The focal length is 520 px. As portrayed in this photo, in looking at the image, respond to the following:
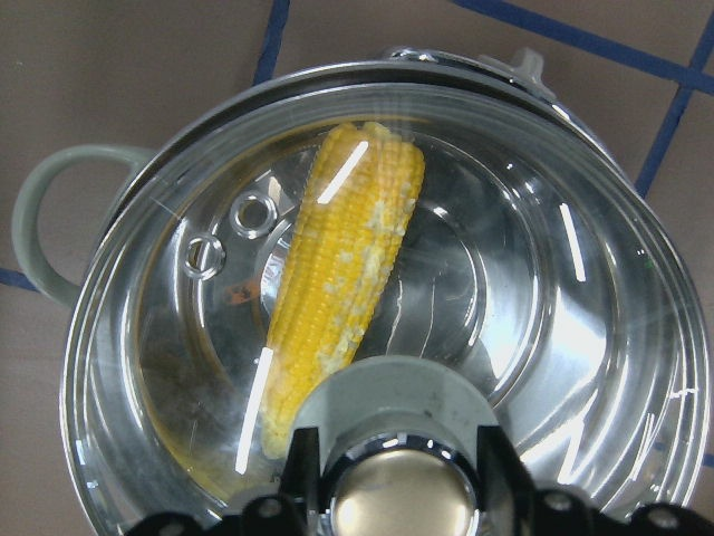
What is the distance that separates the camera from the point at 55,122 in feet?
0.98

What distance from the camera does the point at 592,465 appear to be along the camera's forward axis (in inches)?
9.25

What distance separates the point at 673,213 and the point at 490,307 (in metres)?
0.14

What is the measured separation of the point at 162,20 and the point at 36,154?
0.11m

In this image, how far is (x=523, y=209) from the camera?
253mm

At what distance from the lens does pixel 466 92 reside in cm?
18.1

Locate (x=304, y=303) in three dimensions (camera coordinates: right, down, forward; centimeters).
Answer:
(-2.9, 1.8, 24.6)

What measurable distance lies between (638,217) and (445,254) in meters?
0.12

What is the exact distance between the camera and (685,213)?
0.33 meters

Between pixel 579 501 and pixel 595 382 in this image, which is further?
pixel 595 382

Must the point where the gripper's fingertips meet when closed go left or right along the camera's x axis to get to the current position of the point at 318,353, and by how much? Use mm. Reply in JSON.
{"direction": "left", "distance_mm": 33}

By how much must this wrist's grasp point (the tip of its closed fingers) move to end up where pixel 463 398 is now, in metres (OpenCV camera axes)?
(0.021, -0.018, 0.005)

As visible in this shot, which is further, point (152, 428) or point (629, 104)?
point (629, 104)

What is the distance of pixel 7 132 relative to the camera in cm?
30.0

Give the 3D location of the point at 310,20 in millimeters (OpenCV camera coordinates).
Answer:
(-30, -137, 289)

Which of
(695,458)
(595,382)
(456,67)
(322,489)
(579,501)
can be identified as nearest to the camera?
(579,501)

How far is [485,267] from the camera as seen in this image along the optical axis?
0.957 feet

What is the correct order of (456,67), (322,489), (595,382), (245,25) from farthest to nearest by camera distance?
(245,25) > (595,382) > (456,67) > (322,489)

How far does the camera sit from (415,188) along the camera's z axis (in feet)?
0.78

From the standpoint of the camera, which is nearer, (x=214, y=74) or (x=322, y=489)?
(x=322, y=489)

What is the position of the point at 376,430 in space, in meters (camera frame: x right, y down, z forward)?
(0.003, 0.045, 0.141)

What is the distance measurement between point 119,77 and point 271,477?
0.24 m

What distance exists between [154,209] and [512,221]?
171 millimetres

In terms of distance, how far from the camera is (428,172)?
0.26 meters

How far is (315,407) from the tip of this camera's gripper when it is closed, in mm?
31

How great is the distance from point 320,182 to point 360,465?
13.0 cm

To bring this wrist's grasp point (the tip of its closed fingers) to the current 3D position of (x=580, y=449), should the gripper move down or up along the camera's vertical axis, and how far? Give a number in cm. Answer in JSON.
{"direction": "down", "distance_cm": 2.7}
